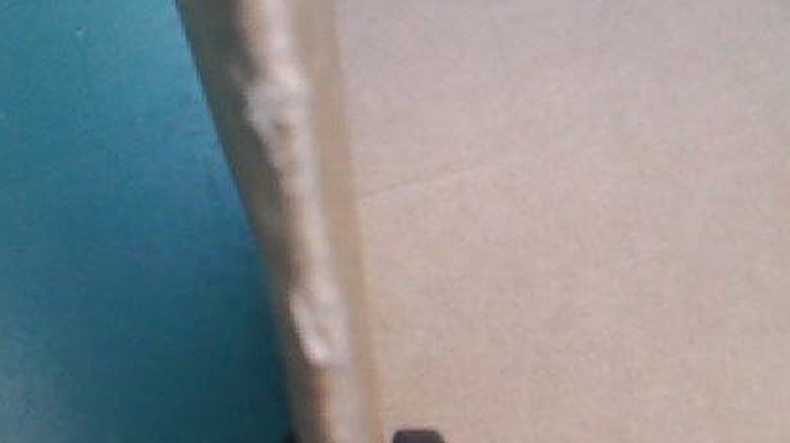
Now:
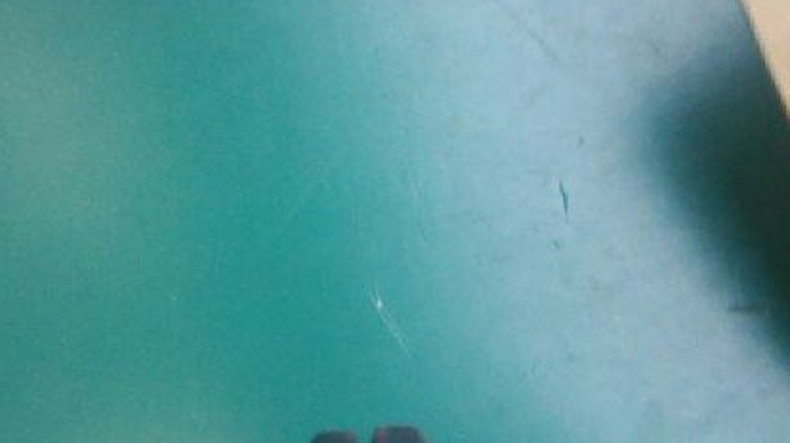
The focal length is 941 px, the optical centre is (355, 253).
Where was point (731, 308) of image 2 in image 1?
out of view
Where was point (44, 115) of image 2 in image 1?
out of view
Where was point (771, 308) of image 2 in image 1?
out of view
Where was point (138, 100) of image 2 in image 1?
out of view
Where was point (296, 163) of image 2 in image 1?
out of view
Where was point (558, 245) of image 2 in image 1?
out of view
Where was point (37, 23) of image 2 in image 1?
out of view
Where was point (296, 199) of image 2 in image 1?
out of view
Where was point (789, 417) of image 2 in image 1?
out of view
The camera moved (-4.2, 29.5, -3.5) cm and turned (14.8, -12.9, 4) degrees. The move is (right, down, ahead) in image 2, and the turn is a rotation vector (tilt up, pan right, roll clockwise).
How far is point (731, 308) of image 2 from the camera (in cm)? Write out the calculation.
Same point in image 1: out of view, so can't triangulate
Depth: about 23.9 cm
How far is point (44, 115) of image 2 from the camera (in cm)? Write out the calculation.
Same point in image 1: out of view, so can't triangulate
Depth: about 28.7 cm
